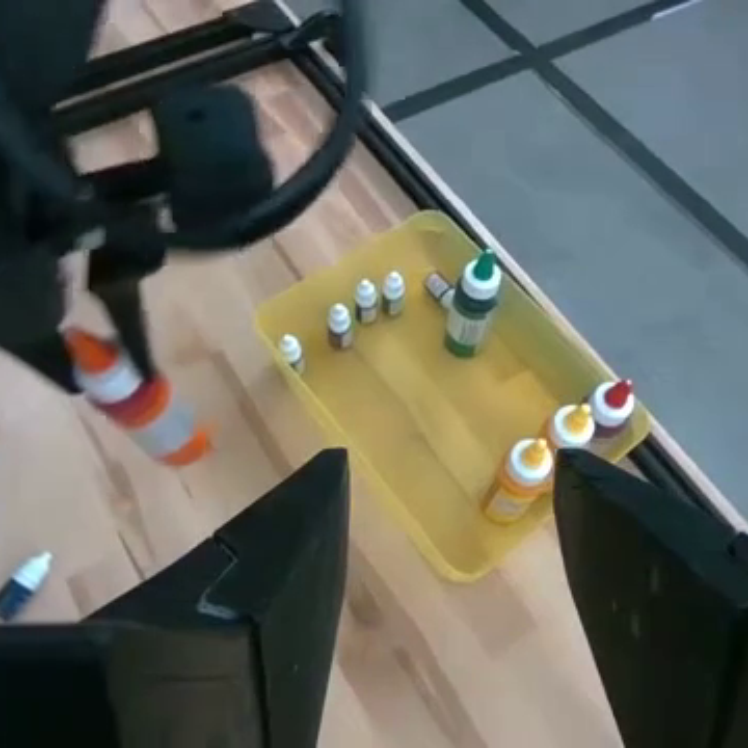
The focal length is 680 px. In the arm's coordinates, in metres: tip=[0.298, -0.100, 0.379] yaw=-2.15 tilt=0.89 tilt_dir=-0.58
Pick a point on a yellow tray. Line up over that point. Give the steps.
Yellow tray: at (437, 499)
Where the gripper would land: (412, 695)
Offset right in the picture ≈ 0.020 m
Offset up in the picture ≈ 0.135 m
Picture right, in the arm's axes = (cos(yaw), sin(yaw)) = (cos(-2.15), sin(-2.15)) = (-0.547, -0.837)
Picture up, in the arm's axes = (-sin(yaw), cos(yaw)) = (0.837, -0.547)
Move = offset right · picture right + offset up · picture up = 0.020 · (-0.547, -0.837) + 0.135 · (0.837, -0.547) = (0.102, -0.091) m
Target = tip + move = (0.298, -0.100) + (0.102, -0.091) = (0.400, -0.191) m
Distance to move = √(0.102² + (-0.091)²) = 0.137 m
Lined up before moving (within 0.02 m)? 0.137 ≥ 0.02, so no
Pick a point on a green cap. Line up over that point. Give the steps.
Green cap: at (485, 266)
Where the gripper would land: (412, 695)
Offset right in the picture ≈ 0.052 m
Offset up in the picture ≈ 0.273 m
Picture right, in the arm's axes = (cos(yaw), sin(yaw)) = (cos(-2.15), sin(-2.15)) = (-0.547, -0.837)
Picture up, in the arm's axes = (-sin(yaw), cos(yaw)) = (0.837, -0.547)
Move = offset right · picture right + offset up · picture up = 0.052 · (-0.547, -0.837) + 0.273 · (0.837, -0.547) = (0.200, -0.193) m
Target = tip + move = (0.298, -0.100) + (0.200, -0.193) = (0.498, -0.293) m
Distance to move = √(0.200² + (-0.193)²) = 0.278 m
Lined up before moving (within 0.02 m)? 0.278 ≥ 0.02, so no
